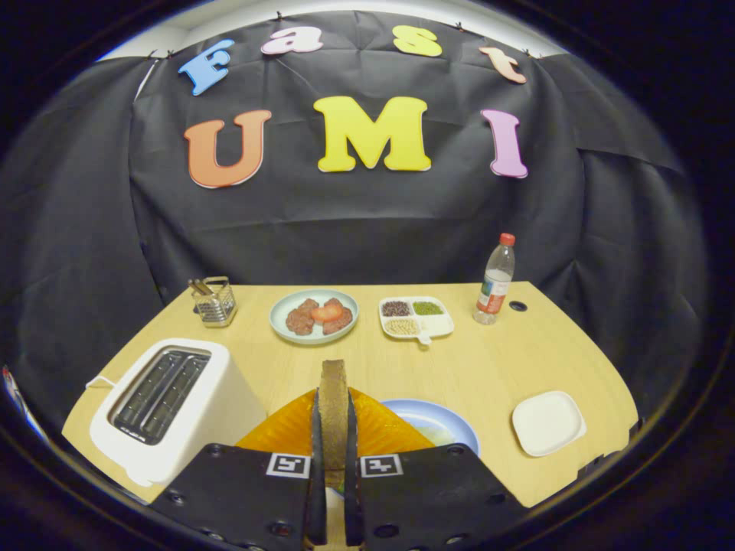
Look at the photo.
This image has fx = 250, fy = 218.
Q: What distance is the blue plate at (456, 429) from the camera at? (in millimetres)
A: 255
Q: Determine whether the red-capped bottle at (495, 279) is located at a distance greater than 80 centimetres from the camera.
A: no
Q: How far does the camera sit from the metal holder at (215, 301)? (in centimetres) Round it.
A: 46
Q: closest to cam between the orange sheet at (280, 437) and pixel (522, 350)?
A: orange sheet at (280, 437)
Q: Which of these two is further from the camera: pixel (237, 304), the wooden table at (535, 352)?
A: pixel (237, 304)
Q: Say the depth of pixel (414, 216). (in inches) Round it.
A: 30
